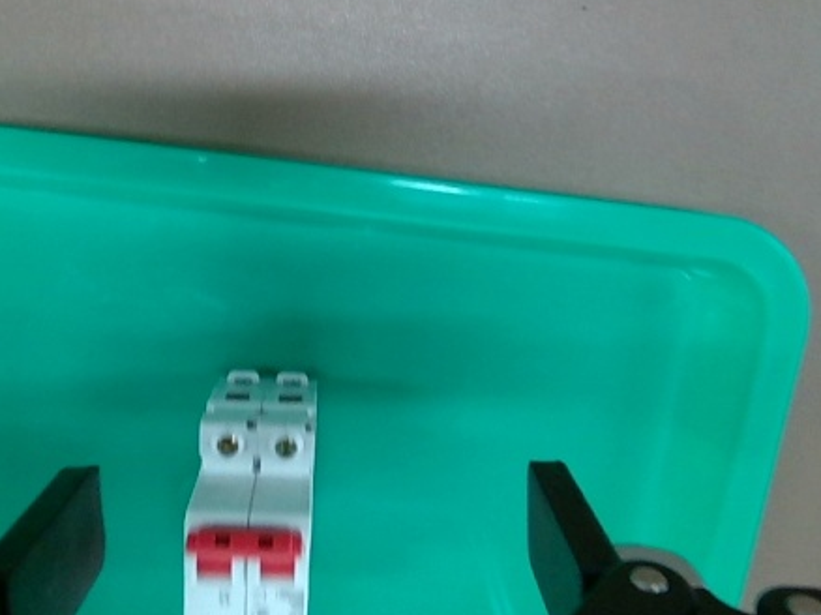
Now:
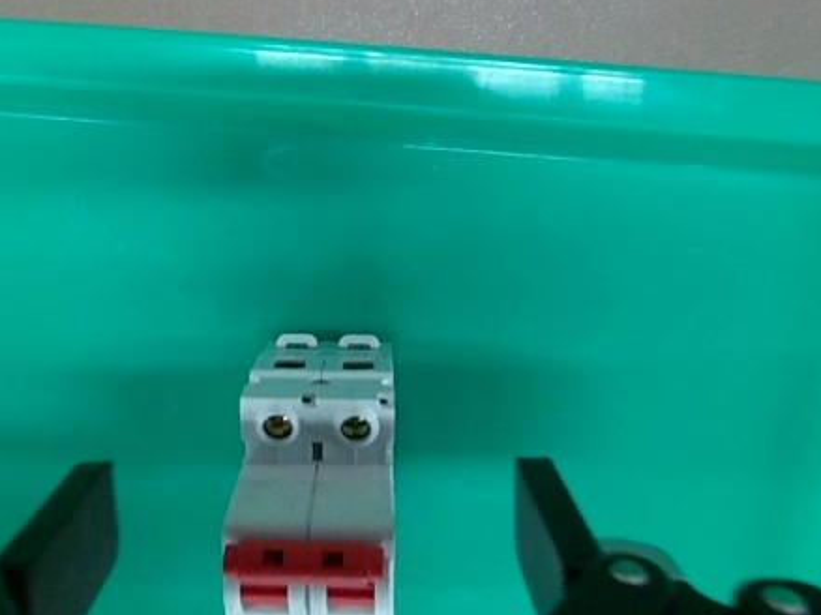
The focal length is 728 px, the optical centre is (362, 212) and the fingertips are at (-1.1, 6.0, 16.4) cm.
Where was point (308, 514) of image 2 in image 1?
[249, 508]
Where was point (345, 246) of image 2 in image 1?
[285, 302]
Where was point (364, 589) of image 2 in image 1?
[287, 565]
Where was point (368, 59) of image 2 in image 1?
[310, 175]
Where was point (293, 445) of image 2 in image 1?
[239, 458]
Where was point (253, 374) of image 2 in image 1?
[210, 403]
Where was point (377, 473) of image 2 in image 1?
[300, 480]
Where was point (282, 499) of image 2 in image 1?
[230, 497]
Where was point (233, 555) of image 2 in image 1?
[193, 540]
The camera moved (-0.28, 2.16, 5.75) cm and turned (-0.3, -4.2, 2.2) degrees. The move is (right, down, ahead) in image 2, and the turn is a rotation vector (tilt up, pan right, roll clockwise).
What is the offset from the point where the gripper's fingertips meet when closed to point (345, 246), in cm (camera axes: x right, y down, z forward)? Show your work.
Same point in image 1: (285, 302)
Lens distortion: small
With the camera's turn undone = (285, 302) rotated by (0.3, 4.2, -2.2) degrees = (342, 300)
Disparity in y = 300 - 246 = 54 px
Pixels from centre = 300 - 212 = 88 px
Depth = (focal length * move down - pixels from centre * move ahead) / disparity = (728 * 2.16 - 88 * 5.75) / 54 = (1572.48 - 506) / 54 = 1066.48 / 54 = 19.7 cm
Right of the camera = (x - centre x) * depth / focal length = (345 - 362) * 19.7 / 728 = -0.5 cm
Down from the camera = (y - centre y) * depth / focal length = (246 - 212) * 19.7 / 728 = 0.9 cm
From the fingertips = (right, down, depth) - fingertips = (-0.5, 0.9, 19.7) - (-1.1, 6.0, 16.4) = (0.6, -5.1, 3.3) cm
Is that point where the fingertips would close? no
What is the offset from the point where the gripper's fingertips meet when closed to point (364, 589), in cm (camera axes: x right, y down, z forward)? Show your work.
Same point in image 1: (287, 565)
Lens distortion: small
With the camera's turn undone = (287, 565) rotated by (0.3, 4.2, -2.2) degrees = (354, 560)
Disparity in y = 560 - 589 = -29 px
Pixels from centre = 560 - 212 = 348 px
Depth = (focal length * move down - pixels from centre * move ahead) / disparity = (728 * 2.16 - 348 * 5.75) / (-29) = (1572.48 - 2001) / (-29) = -428.52 / (-29) = 14.8 cm
Right of the camera = (x - centre x) * depth / focal length = (364 - 362) * 14.8 / 728 = 0.0 cm
Down from the camera = (y - centre y) * depth / focal length = (589 - 212) * 14.8 / 728 = 7.7 cm
From the fingertips = (right, down, depth) - fingertips = (0.0, 7.7, 14.8) - (-1.1, 6.0, 16.4) = (1.1, 1.7, -1.6) cm
Is that point where the fingertips would close? maybe
